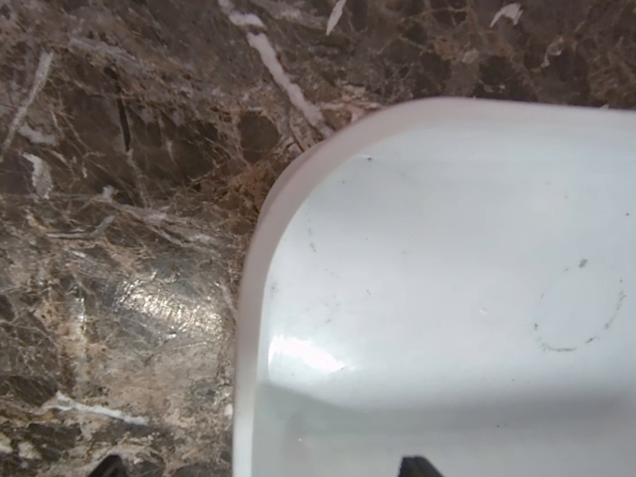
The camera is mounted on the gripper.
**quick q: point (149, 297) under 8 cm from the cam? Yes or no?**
No.

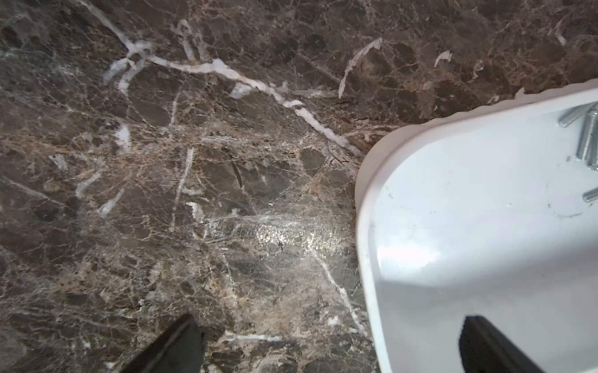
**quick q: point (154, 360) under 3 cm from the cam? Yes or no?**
No.

